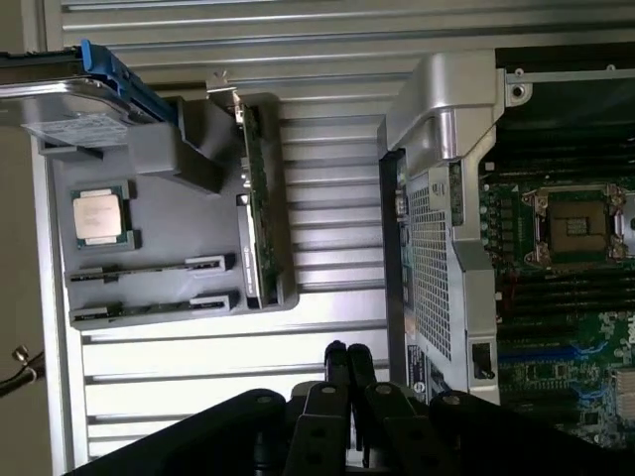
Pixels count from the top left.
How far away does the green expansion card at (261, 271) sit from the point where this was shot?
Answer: 297 mm
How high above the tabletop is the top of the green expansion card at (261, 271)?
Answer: 85 mm
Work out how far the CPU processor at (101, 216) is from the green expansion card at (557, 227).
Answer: 417 mm
